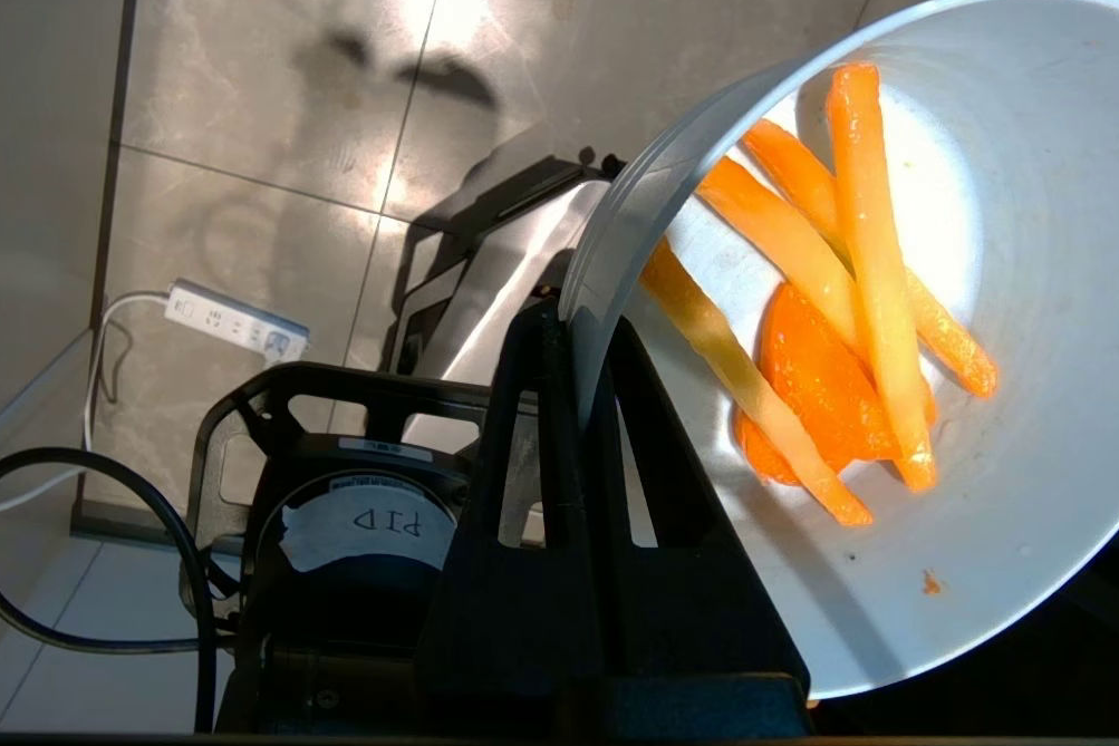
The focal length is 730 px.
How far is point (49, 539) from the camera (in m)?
1.04
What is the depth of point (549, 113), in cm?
106.9
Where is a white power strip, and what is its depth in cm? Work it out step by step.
Location: (201, 309)
Edges: (169, 299), (304, 351)
Size in the image = √((304 - 169)² + (351 - 299)²) = 145 px
True size ≈ 21.2 cm
Depth = focal length × true size / size in the image = 730 × 21.2 / 145 = 106.7 cm
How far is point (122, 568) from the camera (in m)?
1.14
